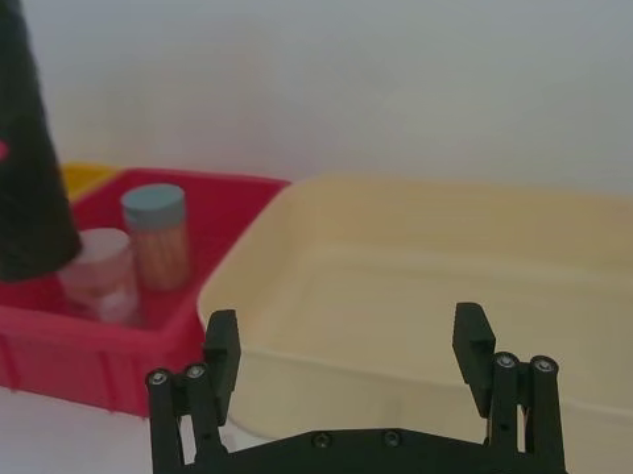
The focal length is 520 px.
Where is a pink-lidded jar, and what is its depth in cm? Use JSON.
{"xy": [102, 271], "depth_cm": 36.0}
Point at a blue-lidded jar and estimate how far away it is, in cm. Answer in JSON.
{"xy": [153, 235], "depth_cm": 41.4}
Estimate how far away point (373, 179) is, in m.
0.48
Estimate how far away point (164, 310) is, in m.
0.42
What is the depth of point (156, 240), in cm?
41.6
